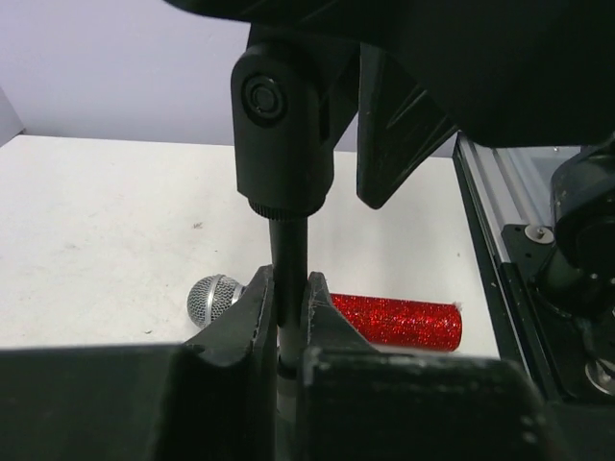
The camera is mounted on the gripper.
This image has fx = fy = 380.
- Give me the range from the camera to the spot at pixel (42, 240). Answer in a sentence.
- Relative to the camera, the spot at pixel (42, 240) sits at a depth of 43.6 centimetres.
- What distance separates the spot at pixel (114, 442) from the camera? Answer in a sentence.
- The distance from the camera to the spot at pixel (114, 442) is 2.9 centimetres.
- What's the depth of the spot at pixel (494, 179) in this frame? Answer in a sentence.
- The distance from the camera to the spot at pixel (494, 179) is 50.2 centimetres.
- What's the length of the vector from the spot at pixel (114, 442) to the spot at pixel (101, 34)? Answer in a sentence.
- In the real scene, the spot at pixel (114, 442) and the spot at pixel (101, 34) are separated by 65.2 centimetres, point to point.
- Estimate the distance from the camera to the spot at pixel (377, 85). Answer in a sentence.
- The estimated depth of the spot at pixel (377, 85) from the camera is 15.2 centimetres.
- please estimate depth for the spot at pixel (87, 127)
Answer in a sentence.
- The camera depth at the spot at pixel (87, 127) is 63.8 centimetres.
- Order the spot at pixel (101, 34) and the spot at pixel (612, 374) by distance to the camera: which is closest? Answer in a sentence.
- Between the spot at pixel (101, 34) and the spot at pixel (612, 374), the one more in the foreground is the spot at pixel (612, 374).
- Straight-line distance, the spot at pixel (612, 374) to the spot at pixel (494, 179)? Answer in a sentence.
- The distance separating the spot at pixel (612, 374) and the spot at pixel (494, 179) is roughly 27.8 centimetres.
